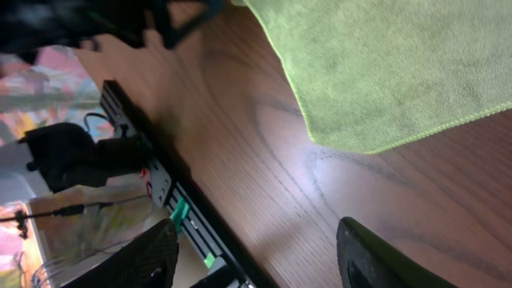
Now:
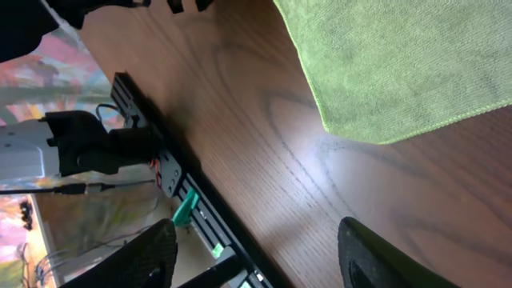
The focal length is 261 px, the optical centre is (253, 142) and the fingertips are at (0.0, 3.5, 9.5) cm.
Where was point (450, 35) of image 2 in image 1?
[431, 44]
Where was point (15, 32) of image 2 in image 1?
out of view
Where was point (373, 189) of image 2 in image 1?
[360, 198]
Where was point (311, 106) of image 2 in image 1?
[297, 115]
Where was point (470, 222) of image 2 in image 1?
[457, 232]
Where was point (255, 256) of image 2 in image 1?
[246, 266]
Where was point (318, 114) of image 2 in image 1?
[303, 123]
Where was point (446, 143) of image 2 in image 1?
[431, 152]
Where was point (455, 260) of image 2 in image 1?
[444, 271]
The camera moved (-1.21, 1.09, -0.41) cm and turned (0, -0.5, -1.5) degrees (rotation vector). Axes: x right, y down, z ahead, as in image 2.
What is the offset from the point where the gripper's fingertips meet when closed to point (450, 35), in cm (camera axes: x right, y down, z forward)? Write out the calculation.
Match in image 1: (431, 44)
Lens distortion: small
Corrected for the turn = (431, 44) rotated by (0, 0.5, 1.5) degrees = (437, 48)
Shift in x = 437 - 450 = -13 px
Pixels from centre = 437 - 253 = 184 px
Depth = (focal length × move right - pixels from centre × move ahead) / shift = (261 × (-1.21) - 184 × (-0.41)) / (-13) = (-315.81 - (-75.44)) / (-13) = -240.37 / (-13) = 18.5 cm
Right of the camera ≈ 14.1 cm
Down from the camera ≈ -7.7 cm
Offset = (right, down, depth) - fingertips = (14.1, -7.7, 18.5) - (0.0, 3.5, 9.5) = (14.1, -11.2, 9.0) cm
Would the fingertips close on that exact spot? no
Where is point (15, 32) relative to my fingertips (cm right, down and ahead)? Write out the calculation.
Match in image 1: out of view, so can't triangulate
Depth by eye ≈ 21.7 cm
Right of the camera ≈ -20.0 cm
Down from the camera ≈ -9.3 cm
Offset = (right, down, depth) - fingertips = (-20.0, -9.3, 21.7) - (0.0, 3.5, 9.5) = (-20.0, -12.8, 12.2) cm
Would the fingertips close on that exact spot? no
